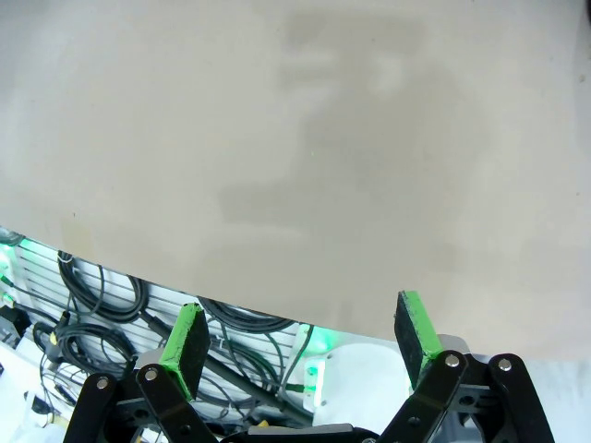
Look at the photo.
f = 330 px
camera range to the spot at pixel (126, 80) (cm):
20
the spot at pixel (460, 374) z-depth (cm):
8
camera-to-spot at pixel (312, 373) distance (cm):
50
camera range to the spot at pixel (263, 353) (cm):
54
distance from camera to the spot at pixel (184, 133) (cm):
22
